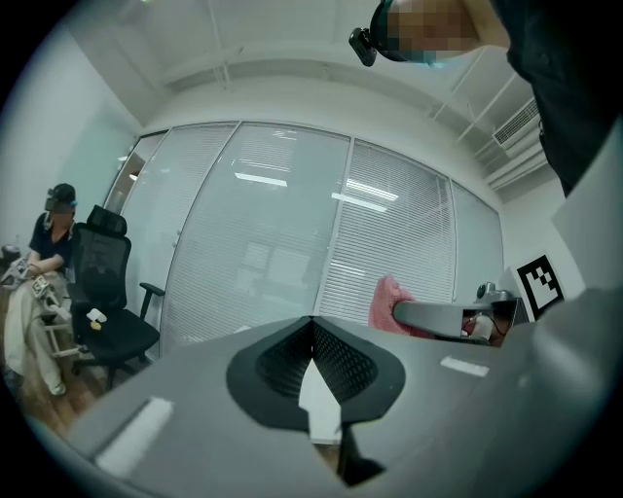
**How much greater is the camera distance to the spot at pixel (332, 177) than to the cloth at (386, 301)?
[A] 90.7 cm
[B] 421.9 cm
[C] 195.6 cm
[D] 42.0 cm**
A

**What distance separates the spot at pixel (263, 236) from the camera?
[A] 424.2 cm
[B] 94.1 cm
[C] 199.8 cm
[D] 900.5 cm**
B

**Distance from the cloth at (386, 301) to the spot at pixel (431, 148)?
[A] 211.1 cm
[B] 833.4 cm
[C] 419.4 cm
[D] 1656.1 cm**
A

**Find the depth of the spot at pixel (189, 308).
[A] 81.1 cm
[B] 175.4 cm**
A

**Distance of the spot at pixel (350, 207) from the lens?
[A] 163.7 cm
[B] 261.1 cm
[C] 102.6 cm**
C

